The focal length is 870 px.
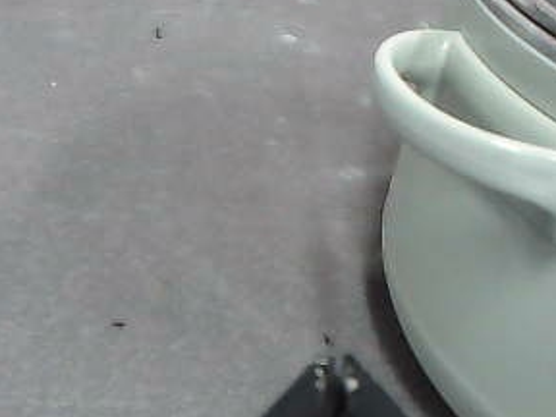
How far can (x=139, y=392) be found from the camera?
0.288m

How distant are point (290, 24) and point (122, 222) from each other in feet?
0.745

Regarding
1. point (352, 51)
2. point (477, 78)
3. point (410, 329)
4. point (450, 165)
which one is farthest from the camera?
point (352, 51)

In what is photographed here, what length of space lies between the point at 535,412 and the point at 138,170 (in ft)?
0.711

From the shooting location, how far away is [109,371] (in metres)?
0.294

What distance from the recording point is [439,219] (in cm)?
25.6

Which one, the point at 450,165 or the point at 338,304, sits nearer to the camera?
the point at 450,165

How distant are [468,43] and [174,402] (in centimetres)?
14.6

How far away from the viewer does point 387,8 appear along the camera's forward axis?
1.896ft

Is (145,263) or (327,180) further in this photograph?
(327,180)

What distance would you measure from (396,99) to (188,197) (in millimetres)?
181

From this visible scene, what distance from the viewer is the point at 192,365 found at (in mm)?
300

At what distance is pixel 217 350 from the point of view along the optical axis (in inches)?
12.08

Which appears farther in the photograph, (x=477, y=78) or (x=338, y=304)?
(x=338, y=304)

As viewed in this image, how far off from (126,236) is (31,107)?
0.356 ft

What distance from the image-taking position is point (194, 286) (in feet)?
1.089

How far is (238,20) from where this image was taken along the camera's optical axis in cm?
53.6

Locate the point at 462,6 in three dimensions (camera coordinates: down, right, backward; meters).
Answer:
(-0.057, 0.052, -0.246)

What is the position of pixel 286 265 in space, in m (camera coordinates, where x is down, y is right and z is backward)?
(0.023, 0.004, -0.348)

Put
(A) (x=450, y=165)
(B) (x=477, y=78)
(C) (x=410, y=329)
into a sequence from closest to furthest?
(A) (x=450, y=165)
(B) (x=477, y=78)
(C) (x=410, y=329)

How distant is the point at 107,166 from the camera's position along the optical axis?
0.391 meters

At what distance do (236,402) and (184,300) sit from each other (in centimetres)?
5.2

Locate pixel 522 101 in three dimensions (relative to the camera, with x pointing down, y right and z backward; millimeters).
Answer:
(-27, 61, -214)
